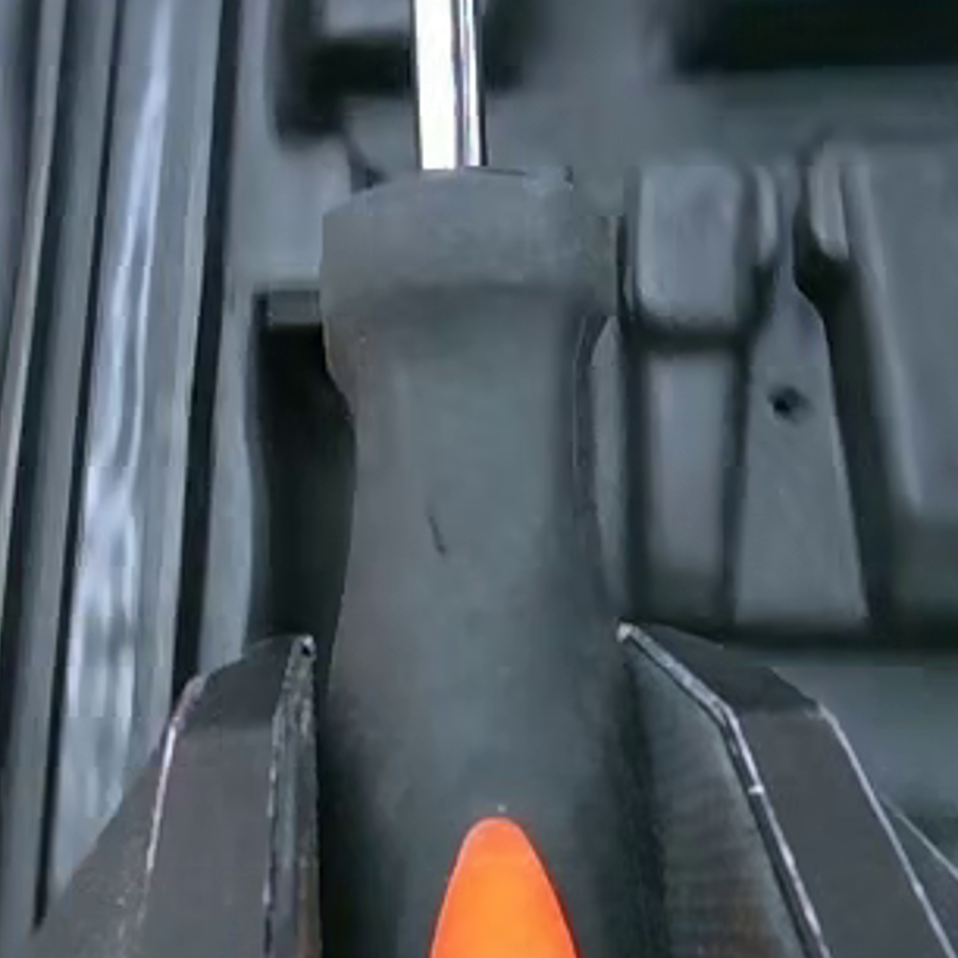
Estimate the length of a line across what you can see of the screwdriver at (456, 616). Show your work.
Physical size: about 2.0 cm
Opposite edges: (339, 619), (615, 614)
Size in pixels = sqrt((615 - 339)^2 + (619 - 614)^2) = 276 px
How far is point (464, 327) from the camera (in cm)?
9.2
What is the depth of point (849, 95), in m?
0.14
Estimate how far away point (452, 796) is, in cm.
7.7
